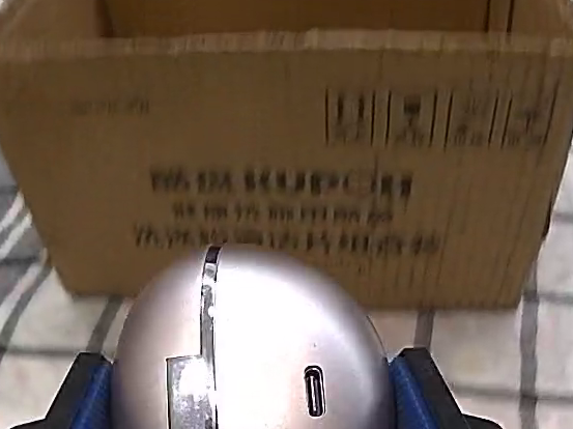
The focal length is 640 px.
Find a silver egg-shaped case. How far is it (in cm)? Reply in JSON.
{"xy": [251, 425], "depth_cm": 10.0}
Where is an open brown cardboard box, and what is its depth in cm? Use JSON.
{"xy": [290, 150], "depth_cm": 23.3}
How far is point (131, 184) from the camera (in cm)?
25.8
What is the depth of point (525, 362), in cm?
27.1
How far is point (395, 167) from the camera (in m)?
0.232
